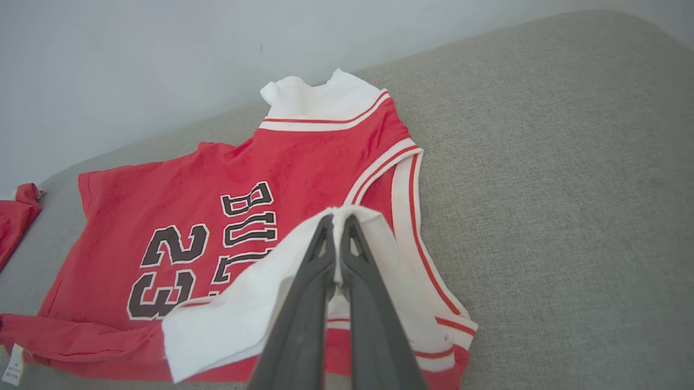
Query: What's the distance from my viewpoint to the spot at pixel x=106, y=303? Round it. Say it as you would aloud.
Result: Twenty-five centimetres
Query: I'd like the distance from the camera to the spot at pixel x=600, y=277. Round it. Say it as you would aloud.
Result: Sixteen centimetres
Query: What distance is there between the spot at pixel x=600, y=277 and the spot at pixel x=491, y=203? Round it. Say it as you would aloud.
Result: Eight centimetres
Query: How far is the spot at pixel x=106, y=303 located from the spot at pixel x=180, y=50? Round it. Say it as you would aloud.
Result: Forty-three centimetres
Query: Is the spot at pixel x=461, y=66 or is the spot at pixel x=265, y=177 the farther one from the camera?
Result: The spot at pixel x=461, y=66
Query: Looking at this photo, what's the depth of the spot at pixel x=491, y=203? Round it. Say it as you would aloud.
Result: Twenty centimetres
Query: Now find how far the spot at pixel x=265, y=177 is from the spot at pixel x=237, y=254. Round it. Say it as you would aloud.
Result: Eight centimetres
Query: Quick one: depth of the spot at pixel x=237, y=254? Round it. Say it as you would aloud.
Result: Twenty-three centimetres
